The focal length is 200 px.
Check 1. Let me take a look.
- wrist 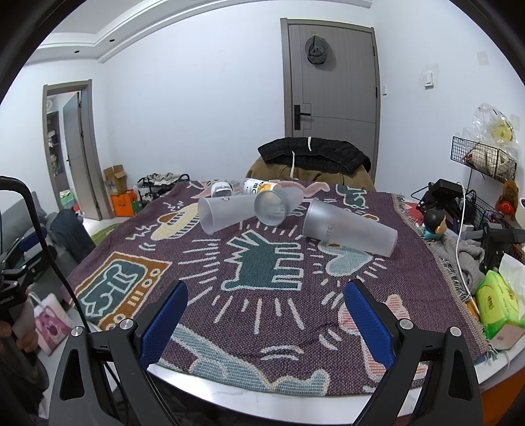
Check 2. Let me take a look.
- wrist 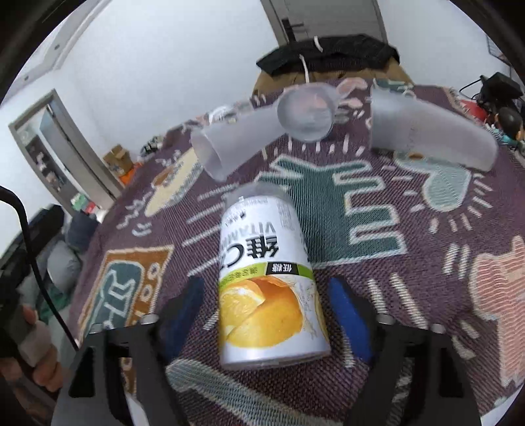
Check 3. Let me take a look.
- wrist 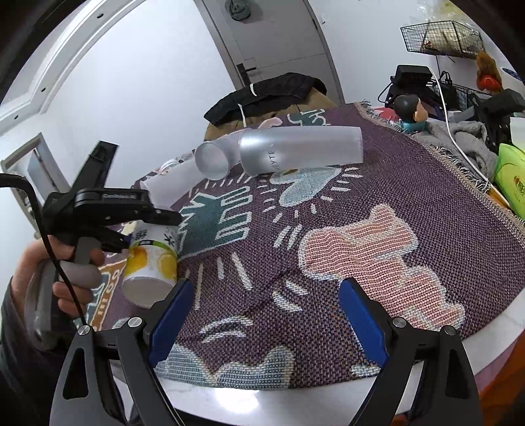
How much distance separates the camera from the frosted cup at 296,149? It's 283 mm away.
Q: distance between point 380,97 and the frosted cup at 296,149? Roughly 1090 mm.
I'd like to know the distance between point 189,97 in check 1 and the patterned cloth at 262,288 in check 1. Just about 2063 mm.
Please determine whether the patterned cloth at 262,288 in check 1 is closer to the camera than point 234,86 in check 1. yes
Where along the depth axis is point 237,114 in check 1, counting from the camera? Depth: 1682 mm.
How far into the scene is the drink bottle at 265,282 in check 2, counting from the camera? It's roughly 98 mm from the lens.
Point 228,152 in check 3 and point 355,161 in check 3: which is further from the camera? Point 228,152 in check 3, it's more distant.
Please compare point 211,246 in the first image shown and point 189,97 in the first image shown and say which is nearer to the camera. It looks like point 211,246 in the first image shown is nearer.
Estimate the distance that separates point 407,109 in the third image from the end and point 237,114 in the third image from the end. About 1456 mm, straight-line.
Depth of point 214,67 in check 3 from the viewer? Approximately 1296 mm.
